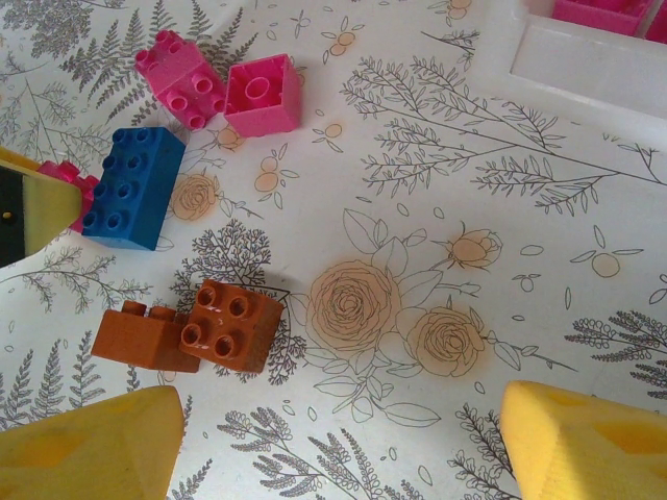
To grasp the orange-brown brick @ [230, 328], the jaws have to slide left.
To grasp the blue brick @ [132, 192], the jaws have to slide left.
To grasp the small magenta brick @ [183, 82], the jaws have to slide left.
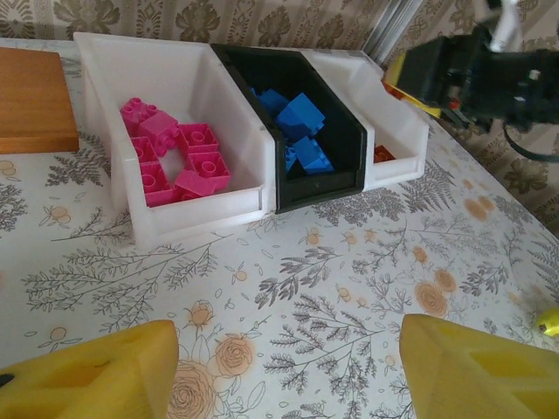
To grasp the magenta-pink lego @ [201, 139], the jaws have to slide left.
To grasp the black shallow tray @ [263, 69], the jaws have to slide left.
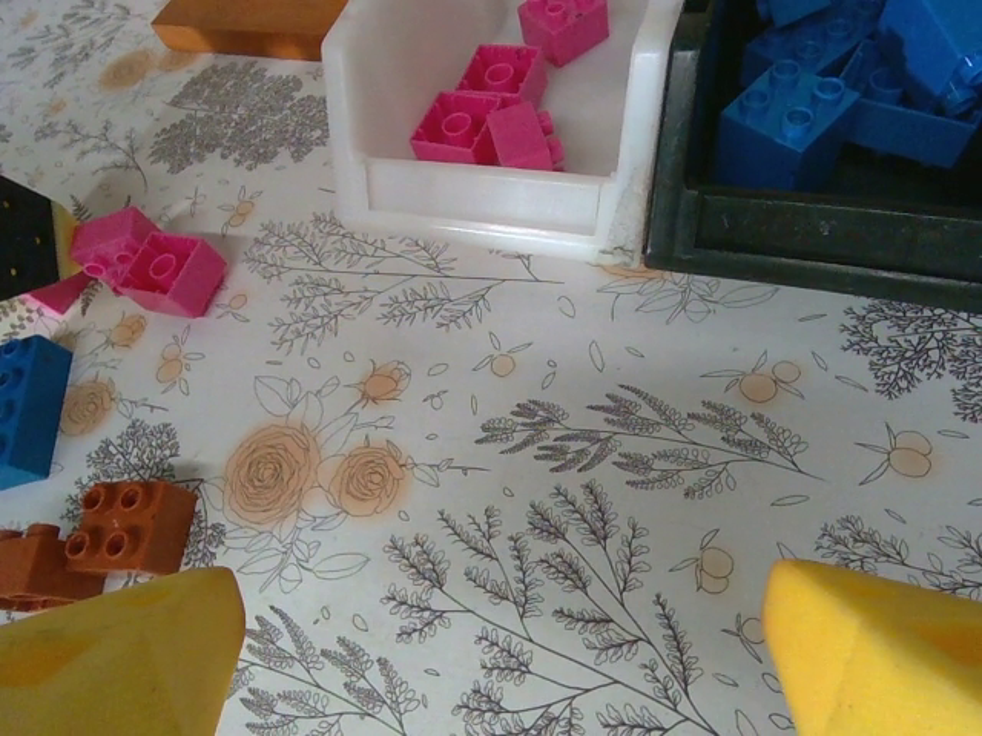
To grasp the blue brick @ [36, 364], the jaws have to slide left.
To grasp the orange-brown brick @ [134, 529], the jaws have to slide left.
